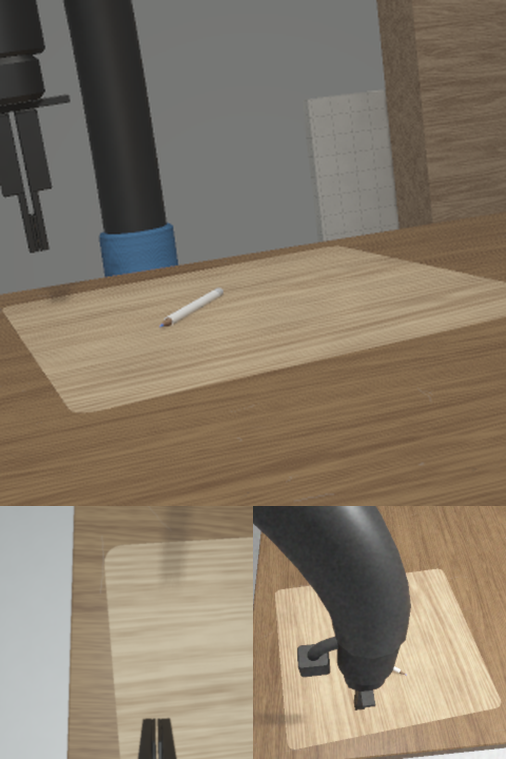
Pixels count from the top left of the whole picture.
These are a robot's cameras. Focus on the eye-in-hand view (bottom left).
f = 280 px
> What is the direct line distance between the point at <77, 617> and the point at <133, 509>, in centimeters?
8.9 cm
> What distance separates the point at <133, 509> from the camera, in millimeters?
204 mm
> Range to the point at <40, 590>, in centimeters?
102.1 cm
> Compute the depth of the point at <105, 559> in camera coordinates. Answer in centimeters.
20.5 cm
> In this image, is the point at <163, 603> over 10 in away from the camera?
Nope
